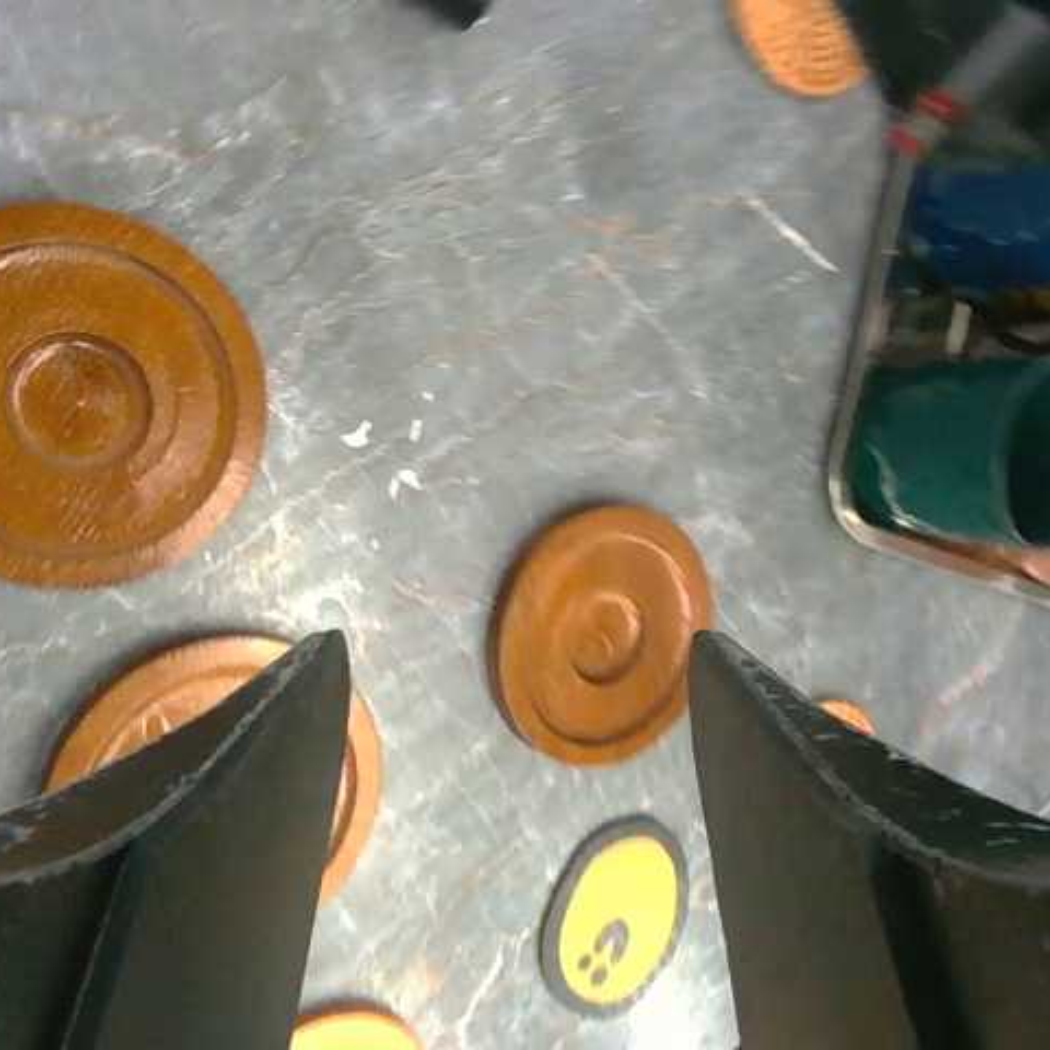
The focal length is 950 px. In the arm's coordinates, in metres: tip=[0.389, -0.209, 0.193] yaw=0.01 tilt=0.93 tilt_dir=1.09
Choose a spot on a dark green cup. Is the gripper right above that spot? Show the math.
Dark green cup: at (989, 449)
Where the gripper would land: (212, 539)
Gap right in the picture ~ 0.302 m
Gap up in the picture ~ 0.028 m
Picture right, in the arm's axes = (cos(yaw), sin(yaw)) = (cos(0.01), sin(0.01)) = (1.000, 0.010)
Picture up, in the arm's axes = (-sin(yaw), cos(yaw)) = (-0.010, 1.000)
Move = gap right * picture right + gap up * picture up = 0.302 * (1.000, 0.010) + 0.028 * (-0.010, 1.000) = (0.302, 0.031) m
Target = tip + move = (0.389, -0.209) + (0.302, 0.031) = (0.691, -0.178) m
Distance to move = sqrt(0.302**2 + 0.031**2) = 0.304 m
Lined up (within 0.02 m)? 0.304 >= 0.02, so no
